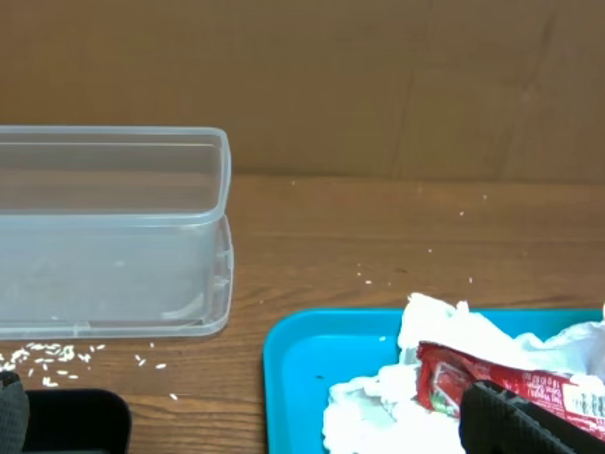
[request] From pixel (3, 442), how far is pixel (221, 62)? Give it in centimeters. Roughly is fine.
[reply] 52 centimeters
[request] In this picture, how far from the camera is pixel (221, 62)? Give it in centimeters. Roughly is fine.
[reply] 54 centimeters
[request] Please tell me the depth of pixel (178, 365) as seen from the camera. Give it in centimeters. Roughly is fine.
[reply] 32 centimeters
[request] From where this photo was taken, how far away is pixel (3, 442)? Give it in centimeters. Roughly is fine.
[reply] 8 centimeters
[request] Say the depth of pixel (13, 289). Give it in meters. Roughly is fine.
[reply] 0.31 meters
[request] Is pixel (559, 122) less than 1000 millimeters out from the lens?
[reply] Yes
